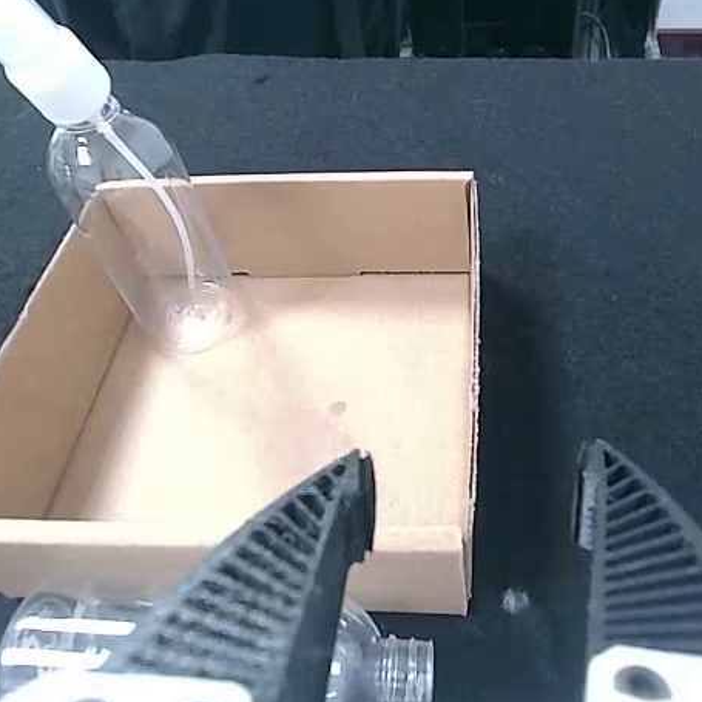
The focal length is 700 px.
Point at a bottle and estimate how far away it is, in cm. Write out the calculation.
Position in the image: (119, 178)
Opposite edges: (52, 186), (152, 124)
Size in the image = sqrt((152 - 52)^2 + (186 - 124)^2) = 118 px
Actual size: about 3.5 cm
Distance from the camera = focal length * actual size / size in the image = 700 * 3.5 / 118 = 20.8 cm
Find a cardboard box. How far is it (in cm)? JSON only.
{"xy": [105, 455], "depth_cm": 24.7}
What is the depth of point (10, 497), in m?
0.218
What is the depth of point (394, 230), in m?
0.265
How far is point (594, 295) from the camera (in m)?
0.273
